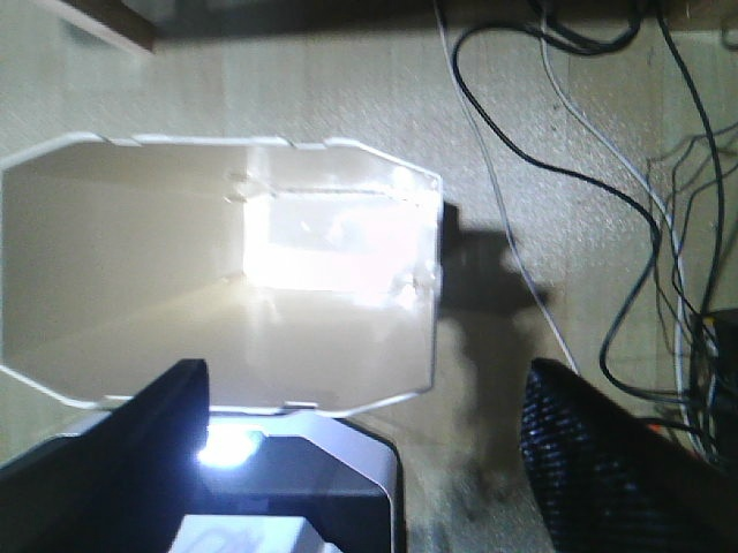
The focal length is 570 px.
Can you tell how far the trash bin at <218, 265> is from the camera?
1: 74cm
2: 148cm
1: 74cm
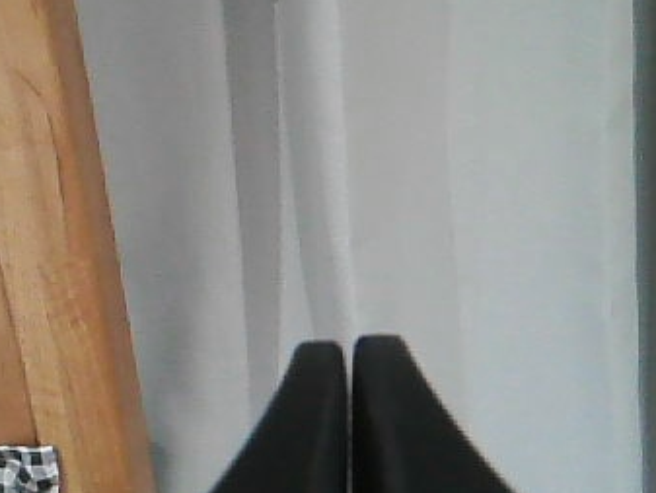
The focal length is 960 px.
Can you tell how far the pale curtain at <520, 129> is from the camera?
1: 73cm
2: 115cm
1: 73cm
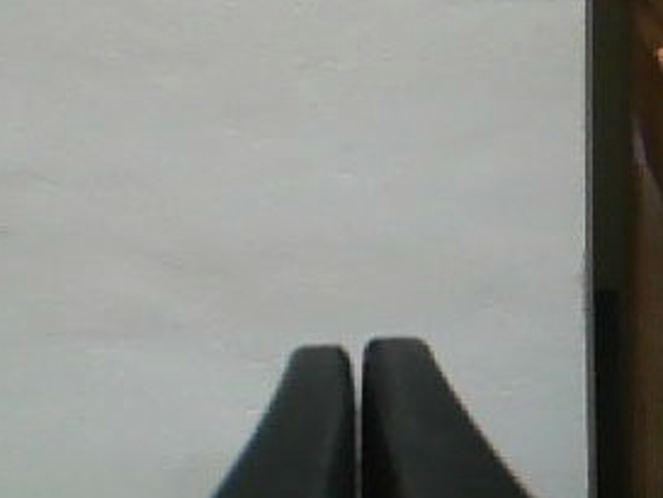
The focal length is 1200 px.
Can you tell how far the white wall at <88, 81> is from the camera?
1: 86cm
2: 30cm
3: 51cm
4: 145cm
1: 86cm
